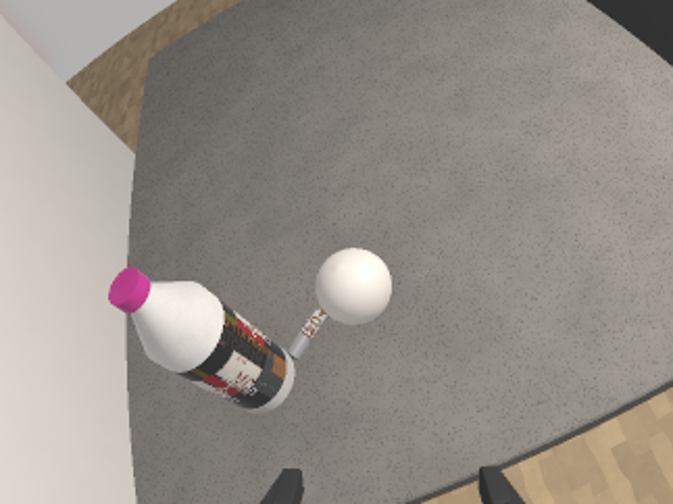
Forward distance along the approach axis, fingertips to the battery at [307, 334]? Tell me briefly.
Looks like 30.0 cm.

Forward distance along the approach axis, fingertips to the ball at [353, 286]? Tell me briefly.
Looks like 25.9 cm.

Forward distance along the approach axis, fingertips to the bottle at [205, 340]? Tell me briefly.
Looks like 19.4 cm.

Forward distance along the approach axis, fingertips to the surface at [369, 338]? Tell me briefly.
Looks like 29.0 cm.

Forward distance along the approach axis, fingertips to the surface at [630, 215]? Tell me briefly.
Looks like 28.4 cm.

